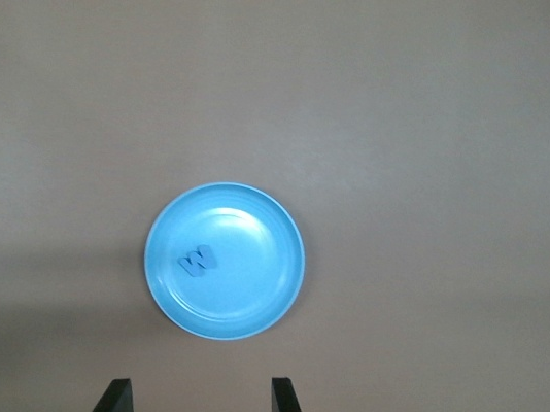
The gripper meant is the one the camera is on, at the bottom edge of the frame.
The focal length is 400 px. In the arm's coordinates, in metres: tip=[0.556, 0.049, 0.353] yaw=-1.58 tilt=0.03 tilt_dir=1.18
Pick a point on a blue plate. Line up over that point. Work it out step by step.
Blue plate: pixel (224, 247)
Where the gripper would land: (224, 266)
Gap right in the picture: about 0.001 m
Gap up in the picture: about 0.024 m
Picture right, in the arm's axes = (cos(yaw), sin(yaw)) = (cos(-1.58), sin(-1.58)) = (-0.009, -1.000)
Picture up, in the arm's axes = (-sin(yaw), cos(yaw)) = (1.000, -0.009)
Move = gap right * picture right + gap up * picture up = 0.001 * (-0.009, -1.000) + 0.024 * (1.000, -0.009) = (0.024, -0.001) m
Target = tip + move = (0.556, 0.049) + (0.024, -0.001) = (0.580, 0.048) m
Length of the move = sqrt(0.024^2 + (-0.001)^2) = 0.024 m
Lined up before moving (within 0.02 m)? 0.024 >= 0.02, so no
